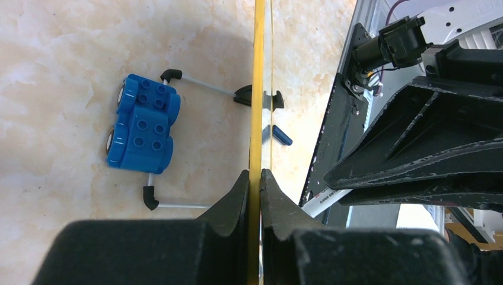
estimated width of the blue block at [140, 141] ... 5 centimeters
the blue block at [140, 141] maximum length ... 9 centimeters
